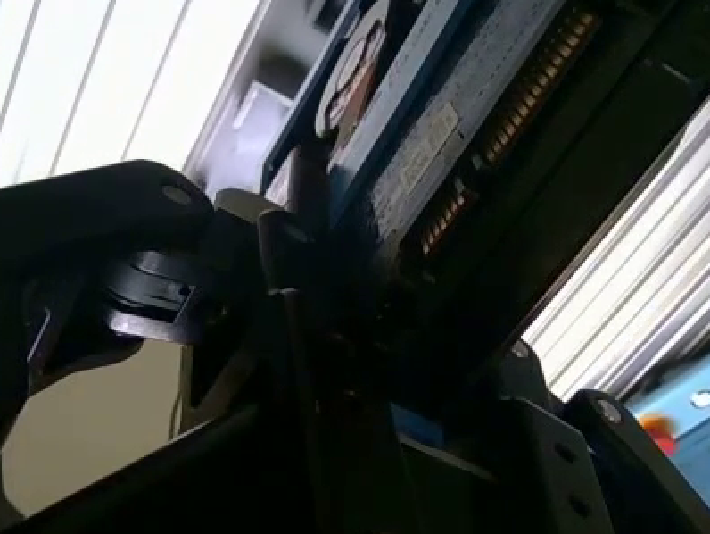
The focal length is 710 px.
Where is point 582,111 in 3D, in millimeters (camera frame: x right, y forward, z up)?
(30, 93, 20)

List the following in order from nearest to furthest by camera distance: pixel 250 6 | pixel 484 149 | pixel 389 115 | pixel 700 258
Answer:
pixel 484 149 < pixel 389 115 < pixel 250 6 < pixel 700 258

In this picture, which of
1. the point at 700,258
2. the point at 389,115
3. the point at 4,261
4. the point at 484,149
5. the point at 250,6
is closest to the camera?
the point at 4,261

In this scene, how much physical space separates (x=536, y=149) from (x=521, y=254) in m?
0.015

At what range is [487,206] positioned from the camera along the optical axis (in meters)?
0.101

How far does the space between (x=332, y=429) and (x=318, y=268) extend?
4.0cm

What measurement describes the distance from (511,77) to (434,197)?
2.1 centimetres

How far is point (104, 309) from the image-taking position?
10.4cm

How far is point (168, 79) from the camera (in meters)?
0.439

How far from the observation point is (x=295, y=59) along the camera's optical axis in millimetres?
427

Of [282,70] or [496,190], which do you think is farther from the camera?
[282,70]

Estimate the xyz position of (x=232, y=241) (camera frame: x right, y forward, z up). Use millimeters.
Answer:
(-20, 116, 4)

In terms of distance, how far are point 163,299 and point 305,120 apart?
0.097 meters

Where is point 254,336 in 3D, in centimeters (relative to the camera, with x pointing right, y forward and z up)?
(-1.4, 10.0, -1.0)

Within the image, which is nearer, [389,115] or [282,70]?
[389,115]

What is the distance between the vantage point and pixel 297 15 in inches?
16.26

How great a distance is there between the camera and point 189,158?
1.533ft

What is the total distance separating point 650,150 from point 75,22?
1.339ft

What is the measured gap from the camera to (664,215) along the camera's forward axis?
0.498 m

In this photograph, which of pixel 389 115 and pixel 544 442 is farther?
pixel 389 115

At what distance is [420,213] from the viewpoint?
0.358ft

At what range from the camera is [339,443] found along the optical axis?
3.13 inches

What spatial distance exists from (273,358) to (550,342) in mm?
498
